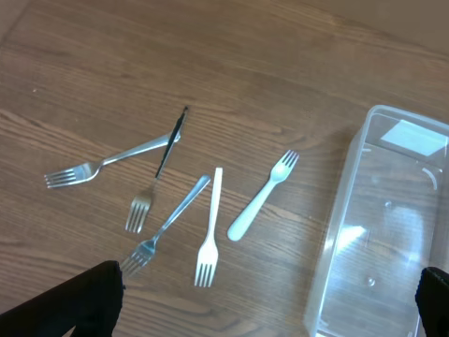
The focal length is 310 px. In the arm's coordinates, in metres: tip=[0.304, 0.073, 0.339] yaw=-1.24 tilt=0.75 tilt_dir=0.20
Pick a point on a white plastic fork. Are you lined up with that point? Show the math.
White plastic fork: pixel (209, 251)
Spot straight below the gripper: (240, 262)
Offset right in the picture ≈ -0.044 m
Offset up in the picture ≈ 0.015 m
Picture right, in the arm's axes = (cos(yaw), sin(yaw)) = (cos(-1.24), sin(-1.24)) = (0.325, -0.946)
Picture up, in the arm's axes = (-sin(yaw), cos(yaw)) = (0.946, 0.325)
Move = offset right × picture right + offset up × picture up = -0.044 × (0.325, -0.946) + 0.015 × (0.946, 0.325) = (0.000, 0.046) m
Goal = tip + move = (0.304, 0.073) + (0.000, 0.046) = (0.304, 0.119) m
Length of the move = √(0.000² + 0.046²) = 0.046 m
Lined up (within 0.02 m)? 0.046 ≥ 0.02, so no
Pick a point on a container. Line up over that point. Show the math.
Container: pixel (411, 224)
Spot straight below the gripper: (240, 262)
Offset right in the picture ≈ 0.259 m
Offset up in the picture ≈ 0.058 m
Picture right, in the arm's axes = (cos(yaw), sin(yaw)) = (cos(-1.24), sin(-1.24)) = (0.325, -0.946)
Picture up, in the arm's axes = (-sin(yaw), cos(yaw)) = (0.946, 0.325)
Move = offset right × picture right + offset up × picture up = 0.259 × (0.325, -0.946) + 0.058 × (0.946, 0.325) = (0.139, -0.226) m
Goal = tip + move = (0.304, 0.073) + (0.139, -0.226) = (0.443, -0.153) m
Length of the move = √(0.139² + (-0.226)²) = 0.265 m
Lined up before moving (within 0.02 m)? 0.265 ≥ 0.02, so no
